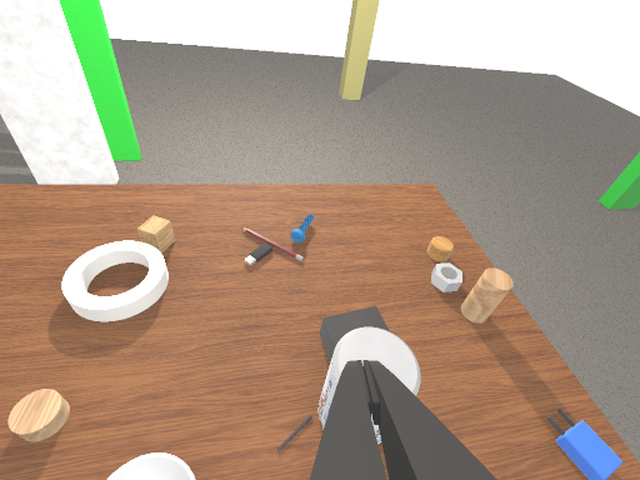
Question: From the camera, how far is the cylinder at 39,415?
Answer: It's 29.6 centimeters away.

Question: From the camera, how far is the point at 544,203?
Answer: It's 224.7 centimeters away.

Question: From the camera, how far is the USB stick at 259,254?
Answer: It's 48.6 centimeters away.

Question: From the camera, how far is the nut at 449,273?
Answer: It's 50.4 centimeters away.

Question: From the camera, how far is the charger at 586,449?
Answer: It's 33.1 centimeters away.

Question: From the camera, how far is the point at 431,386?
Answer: It's 38.0 centimeters away.

